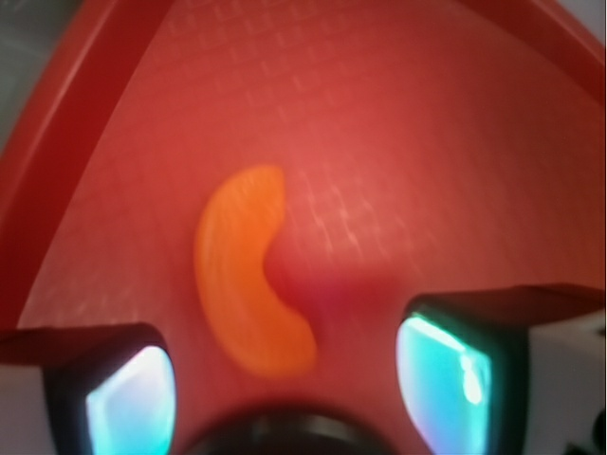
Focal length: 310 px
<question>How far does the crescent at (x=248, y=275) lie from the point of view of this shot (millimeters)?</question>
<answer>96 mm.</answer>
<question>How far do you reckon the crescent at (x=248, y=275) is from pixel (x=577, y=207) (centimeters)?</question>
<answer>12 cm.</answer>
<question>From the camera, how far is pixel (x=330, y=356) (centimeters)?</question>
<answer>10 cm.</answer>
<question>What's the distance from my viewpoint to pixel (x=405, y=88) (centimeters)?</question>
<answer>11 cm.</answer>
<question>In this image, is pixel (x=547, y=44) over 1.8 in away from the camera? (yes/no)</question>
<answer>Yes.</answer>
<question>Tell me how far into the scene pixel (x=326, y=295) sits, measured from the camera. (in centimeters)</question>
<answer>10 cm.</answer>
